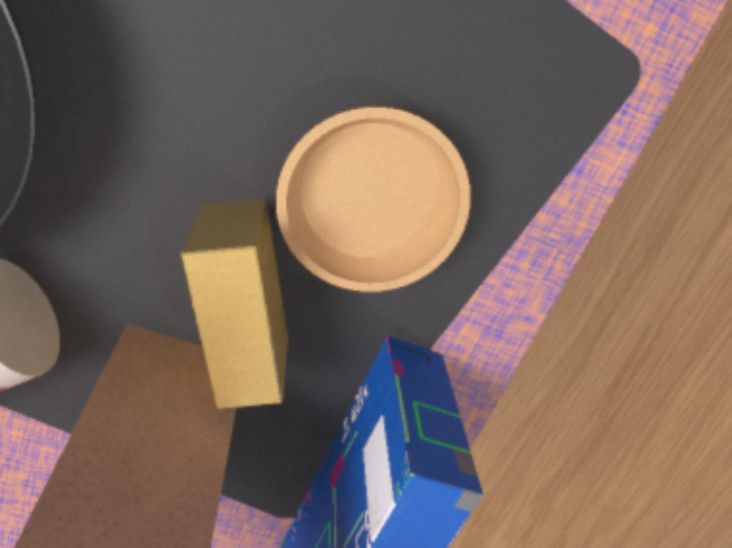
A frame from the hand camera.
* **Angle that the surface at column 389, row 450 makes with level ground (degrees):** 90
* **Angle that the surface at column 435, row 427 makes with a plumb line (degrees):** 0
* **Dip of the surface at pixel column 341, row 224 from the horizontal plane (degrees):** 0
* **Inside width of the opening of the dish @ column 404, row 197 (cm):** 8
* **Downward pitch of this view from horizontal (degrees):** 63
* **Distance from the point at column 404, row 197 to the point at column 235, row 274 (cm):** 9
